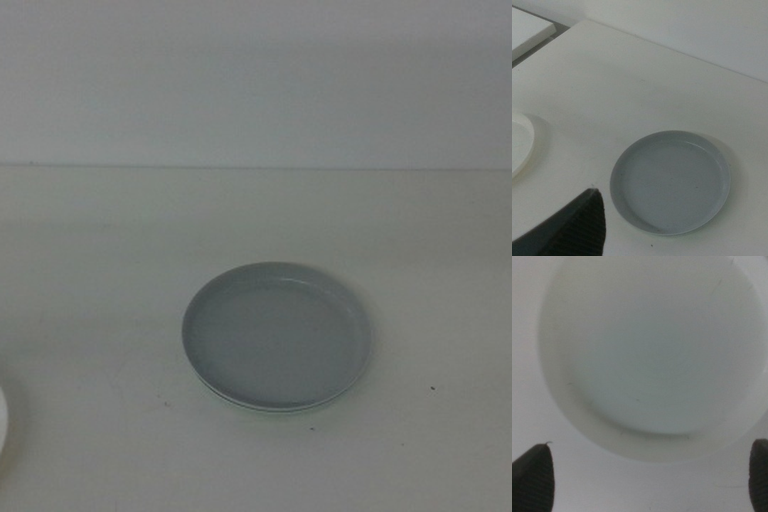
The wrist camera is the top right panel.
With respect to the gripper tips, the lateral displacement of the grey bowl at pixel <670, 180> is 3 cm left.
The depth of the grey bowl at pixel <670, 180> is 52 cm.
